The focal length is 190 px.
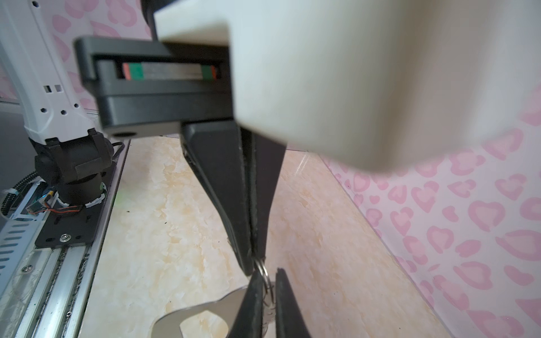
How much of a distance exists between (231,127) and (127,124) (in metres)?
0.034

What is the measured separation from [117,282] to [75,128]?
0.774 feet

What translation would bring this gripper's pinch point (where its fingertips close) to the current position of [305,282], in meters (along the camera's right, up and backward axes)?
(0.081, -0.181, -0.321)

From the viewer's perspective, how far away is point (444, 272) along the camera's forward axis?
0.489 meters

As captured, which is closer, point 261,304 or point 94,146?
point 261,304

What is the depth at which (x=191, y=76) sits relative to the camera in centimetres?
7.1

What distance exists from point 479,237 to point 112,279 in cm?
75.5

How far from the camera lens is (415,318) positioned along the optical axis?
0.447m

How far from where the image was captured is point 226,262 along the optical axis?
15.29 inches

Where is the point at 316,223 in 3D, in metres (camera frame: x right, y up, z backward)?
(0.139, -0.148, -0.555)

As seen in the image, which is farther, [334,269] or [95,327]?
[334,269]

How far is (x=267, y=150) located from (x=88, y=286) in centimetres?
38.9

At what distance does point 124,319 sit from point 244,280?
192 millimetres

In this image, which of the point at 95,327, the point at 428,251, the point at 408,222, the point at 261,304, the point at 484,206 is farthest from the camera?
the point at 408,222

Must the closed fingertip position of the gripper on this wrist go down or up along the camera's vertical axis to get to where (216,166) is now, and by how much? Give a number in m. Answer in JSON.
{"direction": "up", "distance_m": 0.052}

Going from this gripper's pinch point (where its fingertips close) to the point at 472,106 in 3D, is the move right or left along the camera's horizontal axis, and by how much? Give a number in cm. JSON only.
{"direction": "right", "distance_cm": 4.2}

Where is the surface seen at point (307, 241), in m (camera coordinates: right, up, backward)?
(0.101, -0.176, -0.499)

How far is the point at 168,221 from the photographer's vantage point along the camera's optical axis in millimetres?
407

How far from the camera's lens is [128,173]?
0.457 metres

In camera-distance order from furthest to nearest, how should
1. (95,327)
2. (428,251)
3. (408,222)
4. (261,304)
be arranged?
(408,222) > (428,251) > (95,327) > (261,304)

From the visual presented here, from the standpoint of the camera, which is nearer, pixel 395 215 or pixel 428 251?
pixel 428 251

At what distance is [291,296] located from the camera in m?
0.073

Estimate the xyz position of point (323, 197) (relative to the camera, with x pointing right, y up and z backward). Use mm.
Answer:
(188, -89, -660)

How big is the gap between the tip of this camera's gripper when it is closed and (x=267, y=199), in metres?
0.036

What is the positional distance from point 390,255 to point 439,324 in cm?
16.2

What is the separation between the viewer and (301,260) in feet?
1.482

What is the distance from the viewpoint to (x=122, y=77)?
0.209ft
